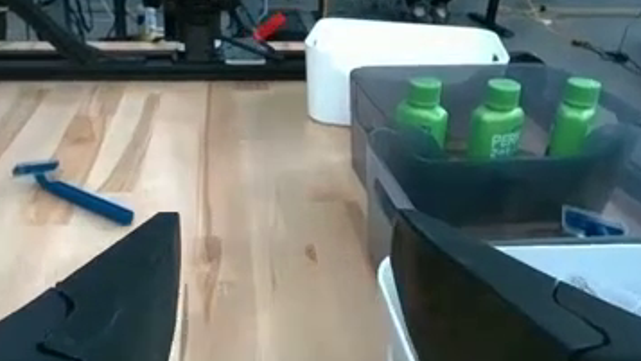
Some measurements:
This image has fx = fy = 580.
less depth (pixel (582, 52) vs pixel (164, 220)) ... pixel (164, 220)
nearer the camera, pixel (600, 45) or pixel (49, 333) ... pixel (49, 333)
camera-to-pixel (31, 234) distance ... 39.5 centimeters
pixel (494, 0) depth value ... 451.8 centimeters
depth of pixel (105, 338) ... 6.2 centimeters
